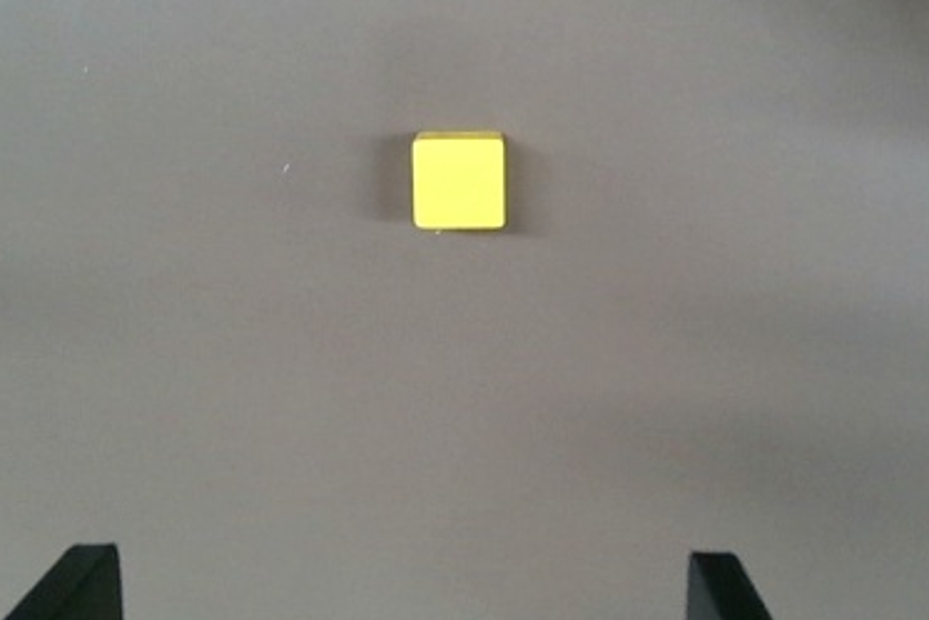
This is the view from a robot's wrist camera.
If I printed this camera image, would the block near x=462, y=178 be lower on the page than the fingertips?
No.
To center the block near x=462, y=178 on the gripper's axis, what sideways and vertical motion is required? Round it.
It's 1 centimetre to the right and 4 centimetres up in the gripper's frame.
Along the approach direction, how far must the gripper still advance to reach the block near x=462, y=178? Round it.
The block near x=462, y=178 is 37 centimetres ahead.
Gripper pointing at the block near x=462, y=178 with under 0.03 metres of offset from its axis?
no
